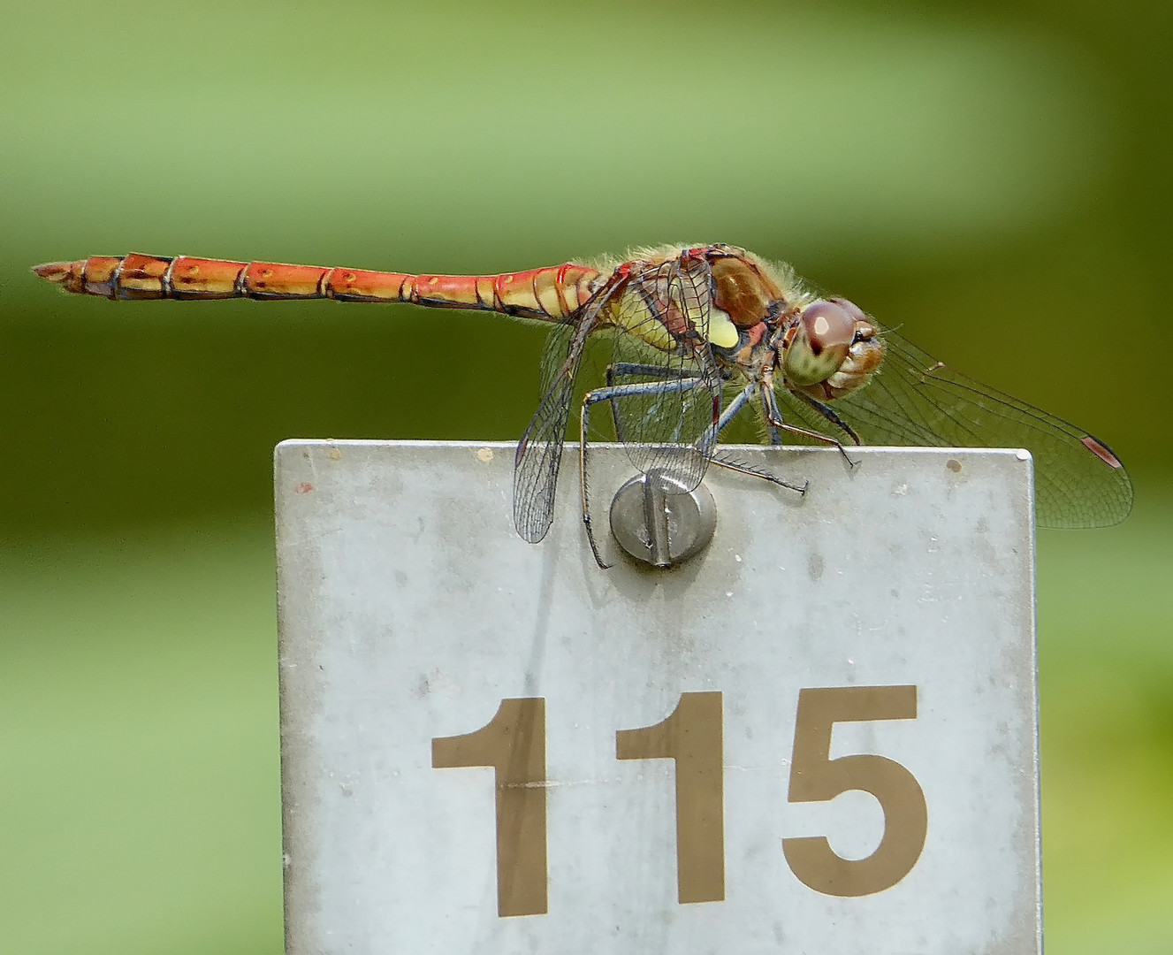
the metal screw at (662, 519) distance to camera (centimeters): 5
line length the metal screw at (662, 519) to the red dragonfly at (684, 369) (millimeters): 18
